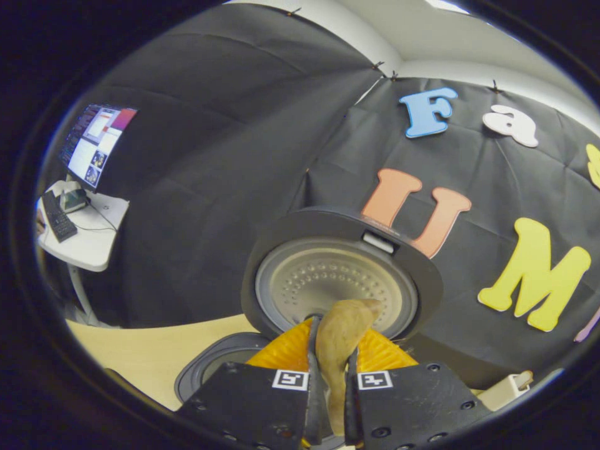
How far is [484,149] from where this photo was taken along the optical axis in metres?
0.444

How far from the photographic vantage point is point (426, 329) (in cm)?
41.5

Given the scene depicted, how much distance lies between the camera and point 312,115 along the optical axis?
31.62 inches

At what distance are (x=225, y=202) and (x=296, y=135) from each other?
438 millimetres

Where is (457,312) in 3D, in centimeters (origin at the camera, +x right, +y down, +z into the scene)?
(40.9, 25.5, 37.5)

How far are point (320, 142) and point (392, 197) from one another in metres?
0.443

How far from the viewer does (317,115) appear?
80.6 centimetres

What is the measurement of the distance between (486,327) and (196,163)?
1216 mm

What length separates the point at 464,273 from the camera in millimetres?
404

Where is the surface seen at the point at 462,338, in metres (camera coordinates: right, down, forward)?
(0.421, 0.335, 0.334)

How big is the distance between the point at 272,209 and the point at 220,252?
0.336m

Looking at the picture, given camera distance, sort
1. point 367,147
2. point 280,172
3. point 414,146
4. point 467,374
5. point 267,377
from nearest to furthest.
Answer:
point 267,377 < point 467,374 < point 414,146 < point 367,147 < point 280,172

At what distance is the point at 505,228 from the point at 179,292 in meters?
1.414

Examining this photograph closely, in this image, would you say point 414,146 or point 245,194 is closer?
point 414,146

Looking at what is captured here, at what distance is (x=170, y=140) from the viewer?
78.2 cm

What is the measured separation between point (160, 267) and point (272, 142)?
87.5 cm

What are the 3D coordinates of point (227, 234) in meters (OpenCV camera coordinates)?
(-0.326, 0.042, 0.889)

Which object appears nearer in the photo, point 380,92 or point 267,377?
point 267,377

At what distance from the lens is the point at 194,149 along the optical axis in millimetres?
782

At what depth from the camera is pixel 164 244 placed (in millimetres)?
865

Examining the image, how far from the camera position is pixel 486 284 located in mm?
349

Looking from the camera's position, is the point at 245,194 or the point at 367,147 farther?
the point at 245,194

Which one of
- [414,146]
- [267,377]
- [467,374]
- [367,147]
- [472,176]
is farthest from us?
[367,147]
